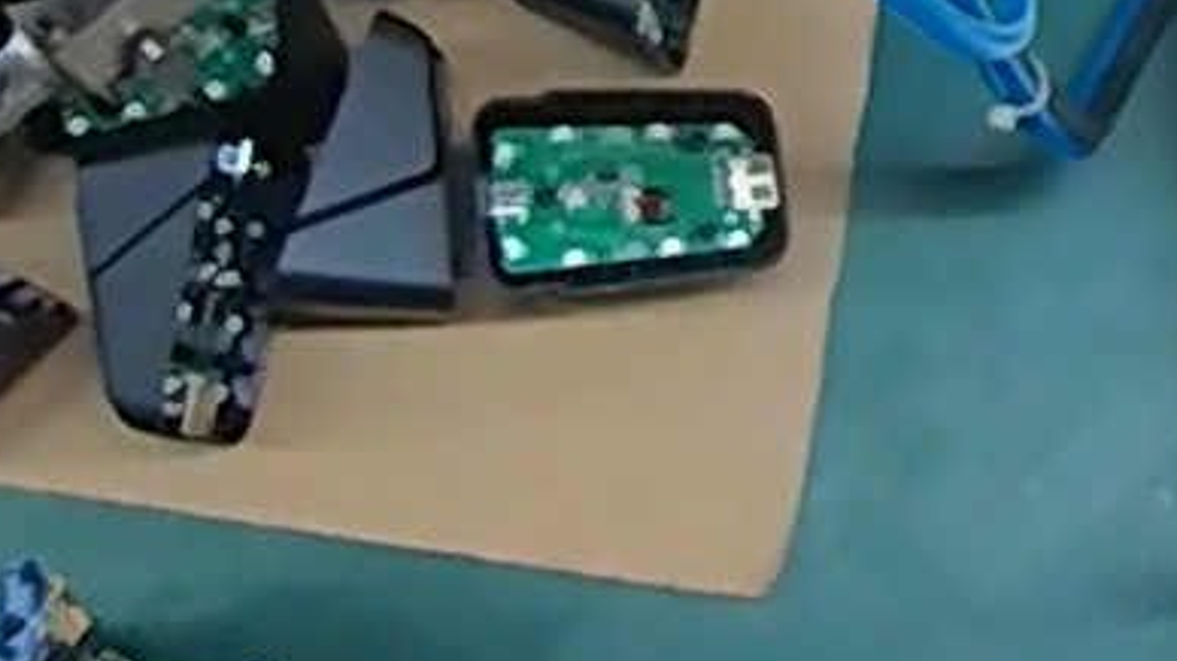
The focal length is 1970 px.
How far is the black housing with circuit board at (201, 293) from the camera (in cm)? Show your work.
Edge pixels: (195, 143), (195, 442)
True size: about 6.7 cm
Size in pixels = 442 - 143 = 299 px
Distance from the camera = focal length * true size / size in pixels = 1970 * 6.7 / 299 = 44.1 cm
